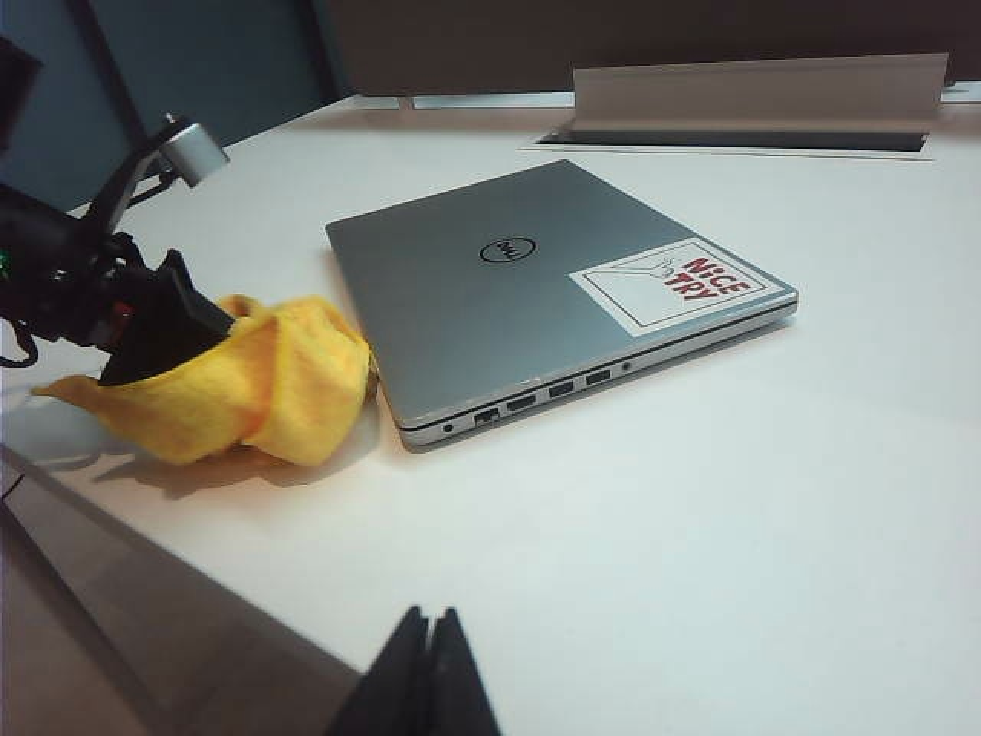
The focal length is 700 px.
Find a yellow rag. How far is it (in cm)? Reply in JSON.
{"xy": [281, 390], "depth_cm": 32.6}
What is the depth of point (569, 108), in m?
0.877
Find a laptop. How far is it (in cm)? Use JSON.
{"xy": [515, 292], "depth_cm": 43.2}
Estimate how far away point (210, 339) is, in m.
0.354
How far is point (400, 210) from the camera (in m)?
0.597
